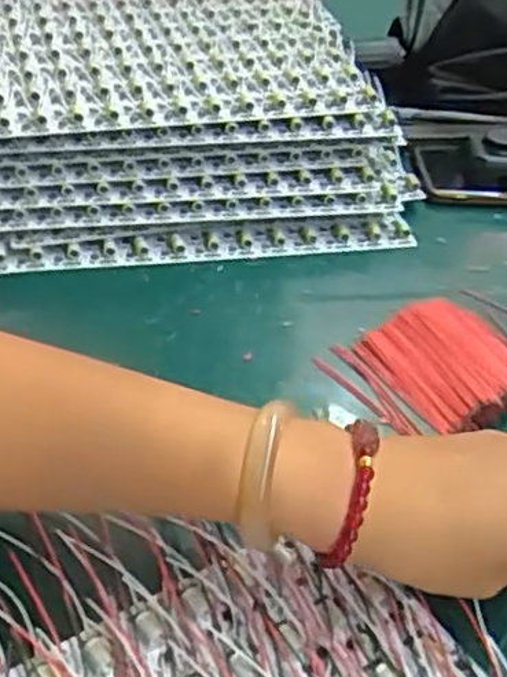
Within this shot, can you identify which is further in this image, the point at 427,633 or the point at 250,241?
the point at 250,241

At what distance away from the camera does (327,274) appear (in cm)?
55.2

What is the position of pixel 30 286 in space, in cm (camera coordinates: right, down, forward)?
(-13.8, -3.1, 52.5)

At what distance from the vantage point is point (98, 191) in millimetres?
546

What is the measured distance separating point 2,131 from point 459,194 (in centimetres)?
31.9

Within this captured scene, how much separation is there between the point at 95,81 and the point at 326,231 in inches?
7.36

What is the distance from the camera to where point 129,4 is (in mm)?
710

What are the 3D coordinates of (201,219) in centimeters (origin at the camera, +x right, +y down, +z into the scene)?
(-3.5, -7.7, 55.9)

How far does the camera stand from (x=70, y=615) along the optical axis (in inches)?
13.55

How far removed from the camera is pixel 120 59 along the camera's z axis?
0.619 m

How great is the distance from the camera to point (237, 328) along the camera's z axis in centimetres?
50.6

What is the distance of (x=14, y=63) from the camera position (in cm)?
60.0

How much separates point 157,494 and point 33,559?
0.244 feet

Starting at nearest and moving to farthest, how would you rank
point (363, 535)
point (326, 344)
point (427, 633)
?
point (363, 535) < point (427, 633) < point (326, 344)

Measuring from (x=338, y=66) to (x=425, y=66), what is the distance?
4.48 inches

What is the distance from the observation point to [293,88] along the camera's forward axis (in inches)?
23.67

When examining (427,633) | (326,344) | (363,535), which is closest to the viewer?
(363,535)

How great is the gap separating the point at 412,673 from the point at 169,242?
318 mm

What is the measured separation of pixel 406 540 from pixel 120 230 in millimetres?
310

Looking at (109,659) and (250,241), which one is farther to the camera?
(250,241)

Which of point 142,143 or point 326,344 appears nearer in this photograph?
point 326,344

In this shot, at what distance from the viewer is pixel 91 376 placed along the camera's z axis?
1.089 ft

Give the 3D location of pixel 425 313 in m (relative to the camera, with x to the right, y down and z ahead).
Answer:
(0.100, -0.014, 0.497)
